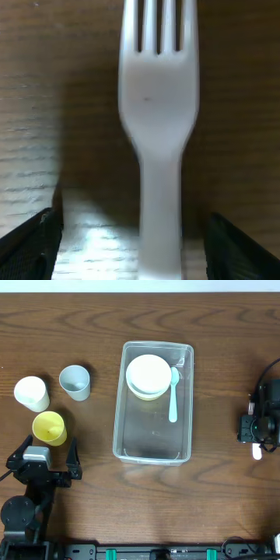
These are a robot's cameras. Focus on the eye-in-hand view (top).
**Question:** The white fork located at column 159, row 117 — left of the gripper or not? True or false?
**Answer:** false

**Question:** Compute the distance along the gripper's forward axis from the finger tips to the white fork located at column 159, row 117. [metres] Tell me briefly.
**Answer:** 0.008 m or so.

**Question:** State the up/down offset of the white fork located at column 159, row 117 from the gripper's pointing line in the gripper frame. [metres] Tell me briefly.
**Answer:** Looks like 0.043 m up.

